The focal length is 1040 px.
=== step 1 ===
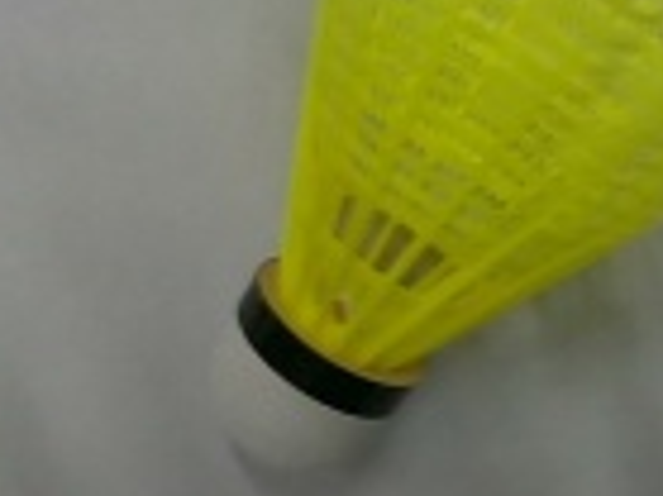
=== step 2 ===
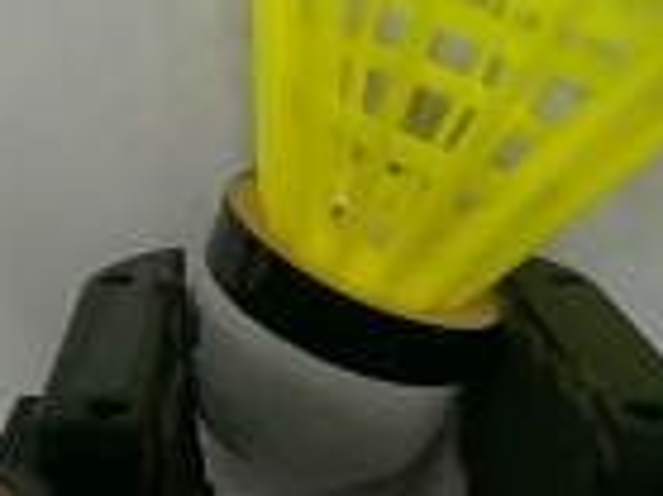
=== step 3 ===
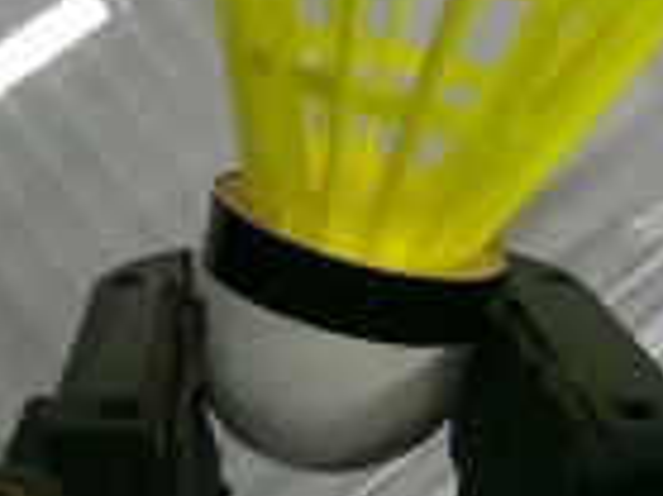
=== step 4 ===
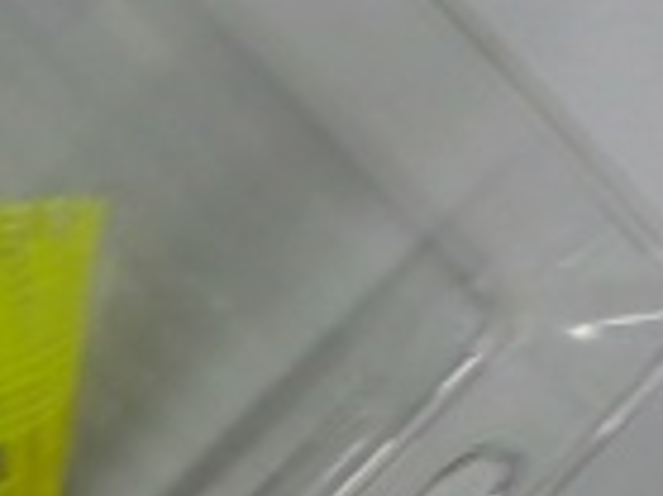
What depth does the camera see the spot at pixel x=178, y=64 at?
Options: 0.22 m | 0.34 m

0.22 m

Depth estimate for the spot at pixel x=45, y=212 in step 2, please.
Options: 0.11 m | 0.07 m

0.11 m

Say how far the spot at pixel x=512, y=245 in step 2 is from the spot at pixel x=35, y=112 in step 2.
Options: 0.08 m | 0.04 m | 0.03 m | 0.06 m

0.06 m

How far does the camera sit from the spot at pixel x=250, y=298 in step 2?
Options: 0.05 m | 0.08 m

0.08 m

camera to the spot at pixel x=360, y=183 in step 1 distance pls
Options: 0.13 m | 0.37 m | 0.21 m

0.13 m

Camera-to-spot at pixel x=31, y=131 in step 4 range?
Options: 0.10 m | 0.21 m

0.21 m

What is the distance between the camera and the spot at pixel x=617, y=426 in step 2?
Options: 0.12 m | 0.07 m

0.07 m

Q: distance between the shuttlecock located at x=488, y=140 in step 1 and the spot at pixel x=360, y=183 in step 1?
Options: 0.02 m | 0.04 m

0.02 m

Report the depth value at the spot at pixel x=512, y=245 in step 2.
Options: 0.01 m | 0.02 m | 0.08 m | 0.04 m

0.08 m

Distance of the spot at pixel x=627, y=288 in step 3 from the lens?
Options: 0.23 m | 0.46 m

0.23 m

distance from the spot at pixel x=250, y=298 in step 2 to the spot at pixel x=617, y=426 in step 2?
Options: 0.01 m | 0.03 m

0.03 m

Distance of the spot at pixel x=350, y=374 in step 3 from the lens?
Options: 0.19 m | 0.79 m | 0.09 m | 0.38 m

0.09 m

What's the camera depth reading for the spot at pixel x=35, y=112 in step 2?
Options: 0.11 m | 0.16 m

0.11 m

